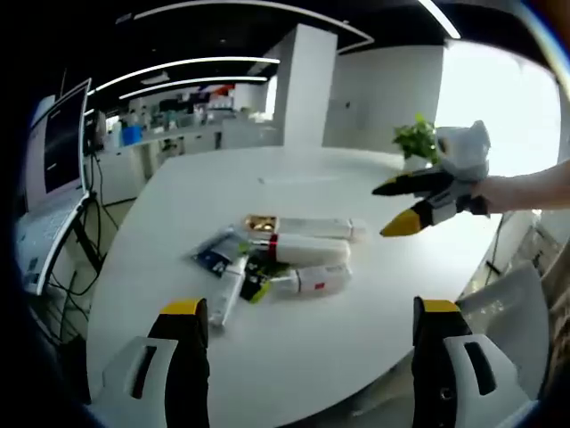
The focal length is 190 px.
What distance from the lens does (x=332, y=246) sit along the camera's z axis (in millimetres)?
298

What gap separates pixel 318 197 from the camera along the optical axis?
544 mm

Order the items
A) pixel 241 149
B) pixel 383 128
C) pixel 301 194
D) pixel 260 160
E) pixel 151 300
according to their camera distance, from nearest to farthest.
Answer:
1. pixel 151 300
2. pixel 301 194
3. pixel 260 160
4. pixel 241 149
5. pixel 383 128

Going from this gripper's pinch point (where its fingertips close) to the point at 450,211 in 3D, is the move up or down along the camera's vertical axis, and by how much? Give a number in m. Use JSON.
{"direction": "up", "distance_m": 0.060}

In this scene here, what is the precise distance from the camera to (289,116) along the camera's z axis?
248.5cm

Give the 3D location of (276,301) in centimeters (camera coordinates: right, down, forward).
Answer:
(-3.7, 11.5, 24.5)

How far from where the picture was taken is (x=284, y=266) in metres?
0.30

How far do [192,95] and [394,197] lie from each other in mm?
5312

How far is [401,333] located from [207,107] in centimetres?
554.9

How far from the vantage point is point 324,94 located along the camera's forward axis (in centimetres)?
247.3

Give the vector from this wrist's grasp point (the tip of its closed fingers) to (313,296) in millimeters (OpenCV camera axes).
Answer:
(17, 61, 135)

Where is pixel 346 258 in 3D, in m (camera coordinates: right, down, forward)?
(0.071, 0.063, 0.298)

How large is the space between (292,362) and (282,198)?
1.352 ft

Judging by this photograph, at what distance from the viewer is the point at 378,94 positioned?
2.28 m

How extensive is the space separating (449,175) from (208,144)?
2325mm

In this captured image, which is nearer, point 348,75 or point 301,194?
point 301,194

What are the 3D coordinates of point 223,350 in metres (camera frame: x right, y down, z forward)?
(-0.095, 0.156, 0.170)

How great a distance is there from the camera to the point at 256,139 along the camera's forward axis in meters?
1.21

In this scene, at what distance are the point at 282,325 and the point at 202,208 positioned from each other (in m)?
0.35

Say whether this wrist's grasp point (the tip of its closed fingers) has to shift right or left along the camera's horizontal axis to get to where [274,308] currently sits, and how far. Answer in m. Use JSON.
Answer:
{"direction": "left", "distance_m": 0.036}

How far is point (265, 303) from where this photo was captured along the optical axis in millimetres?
240

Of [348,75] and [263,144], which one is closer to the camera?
[263,144]

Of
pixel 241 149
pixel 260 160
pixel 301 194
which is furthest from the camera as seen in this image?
pixel 241 149

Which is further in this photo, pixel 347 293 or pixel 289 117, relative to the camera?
pixel 289 117

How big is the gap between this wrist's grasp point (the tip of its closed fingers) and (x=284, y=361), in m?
0.12

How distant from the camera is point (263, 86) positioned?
14.983ft

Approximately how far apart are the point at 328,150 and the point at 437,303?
4.021ft
